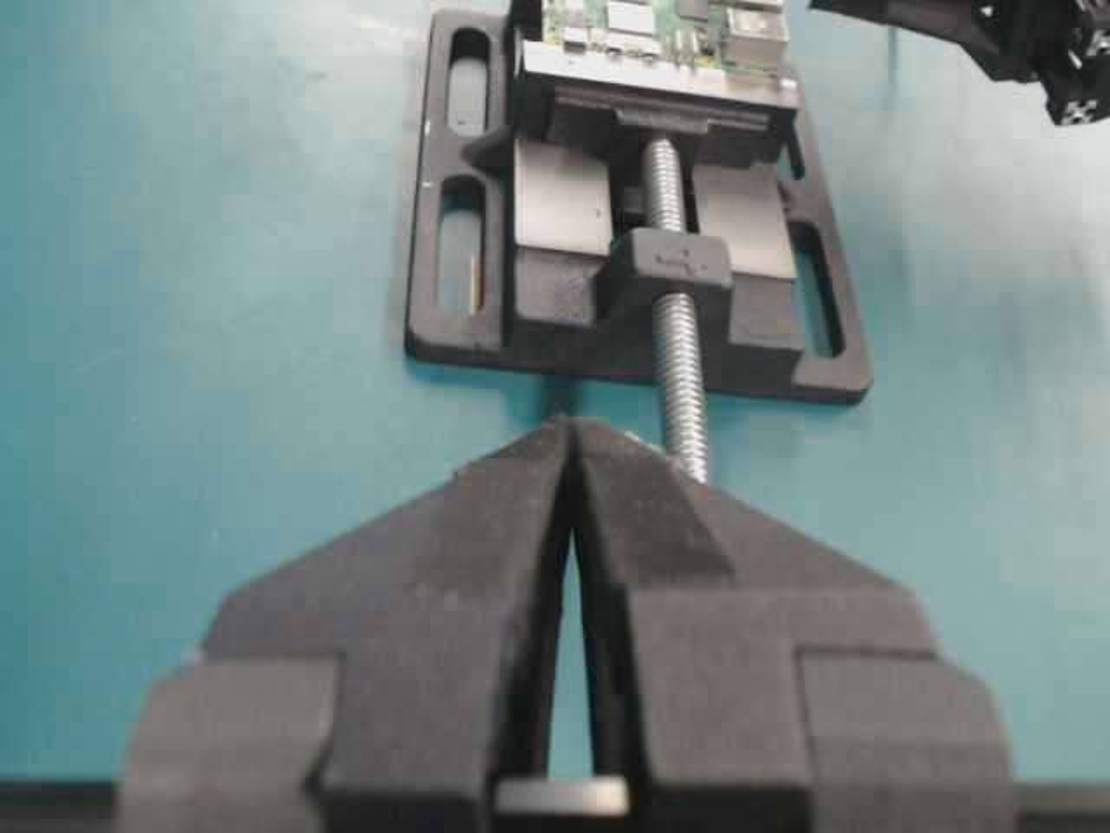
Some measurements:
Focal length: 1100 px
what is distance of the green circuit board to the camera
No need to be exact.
About 41 centimetres.
